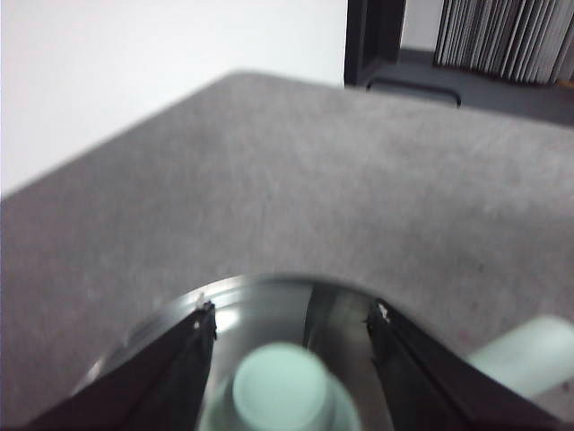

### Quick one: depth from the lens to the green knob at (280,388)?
approximately 11.5 cm

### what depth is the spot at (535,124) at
approximately 64.5 cm

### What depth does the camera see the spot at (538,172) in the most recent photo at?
approximately 53.8 cm

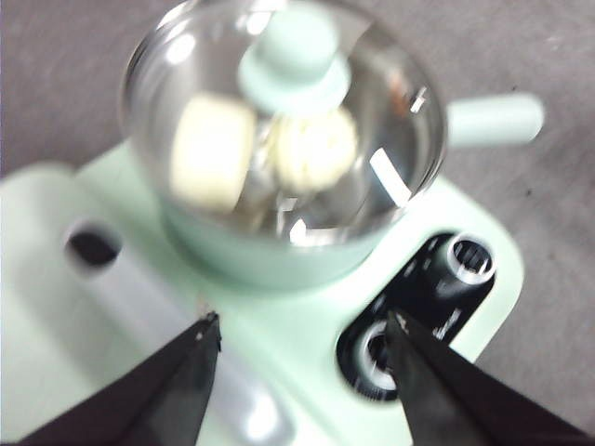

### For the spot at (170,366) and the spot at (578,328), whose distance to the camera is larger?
the spot at (578,328)

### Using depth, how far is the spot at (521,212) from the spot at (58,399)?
approximately 36.4 cm

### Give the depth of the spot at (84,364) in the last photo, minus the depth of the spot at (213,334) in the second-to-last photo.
7.5 cm

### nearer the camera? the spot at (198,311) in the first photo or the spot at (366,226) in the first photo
the spot at (198,311) in the first photo

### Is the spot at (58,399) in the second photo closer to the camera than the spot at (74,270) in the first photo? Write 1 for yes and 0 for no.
1

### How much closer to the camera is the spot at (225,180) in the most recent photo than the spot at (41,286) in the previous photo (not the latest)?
17.9 cm

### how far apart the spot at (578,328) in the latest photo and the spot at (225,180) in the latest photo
approximately 30.4 cm

